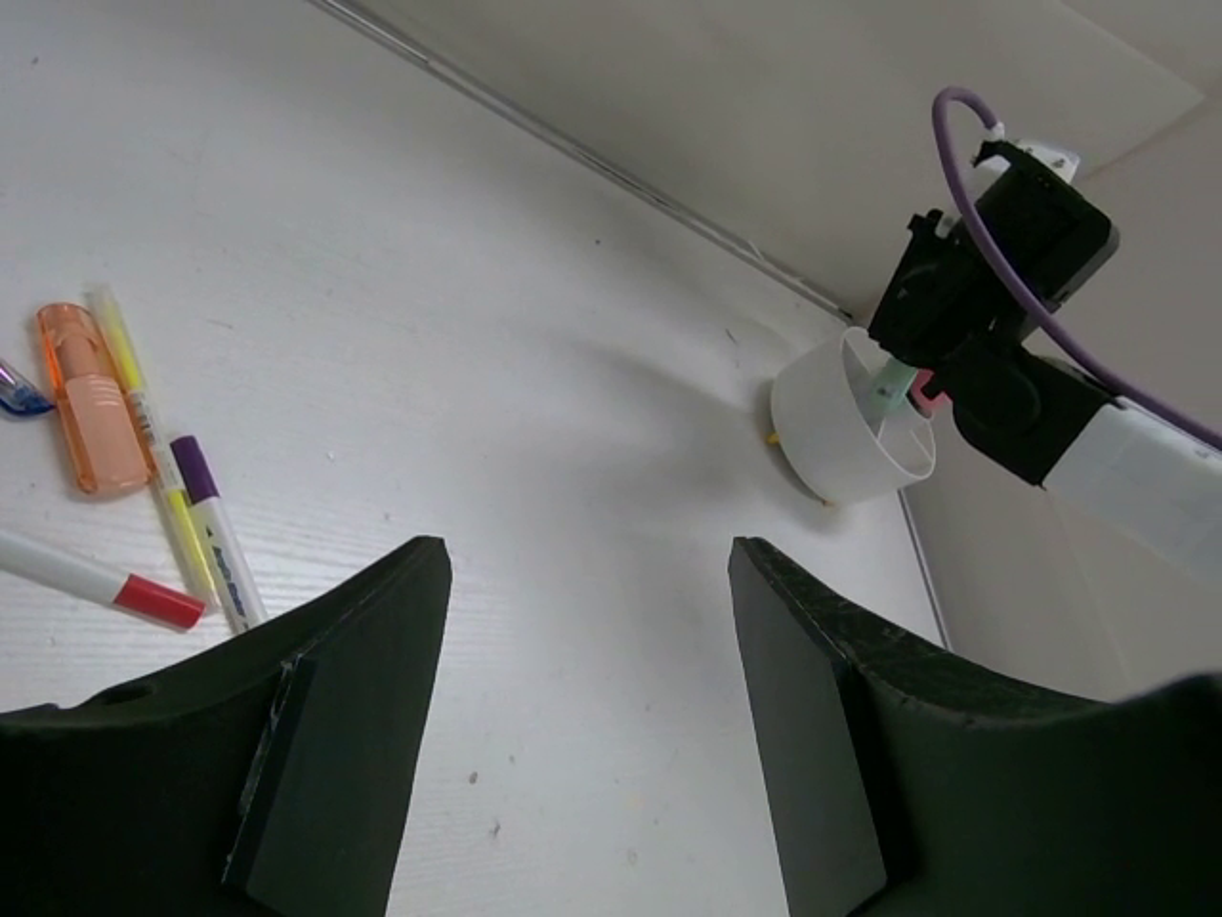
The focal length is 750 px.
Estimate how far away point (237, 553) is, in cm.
32.4
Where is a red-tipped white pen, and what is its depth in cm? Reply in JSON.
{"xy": [73, 574], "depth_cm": 27.8}
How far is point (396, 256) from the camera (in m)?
0.459
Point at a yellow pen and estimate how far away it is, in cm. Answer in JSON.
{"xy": [172, 491], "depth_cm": 31.4}
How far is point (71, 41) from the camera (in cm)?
36.7
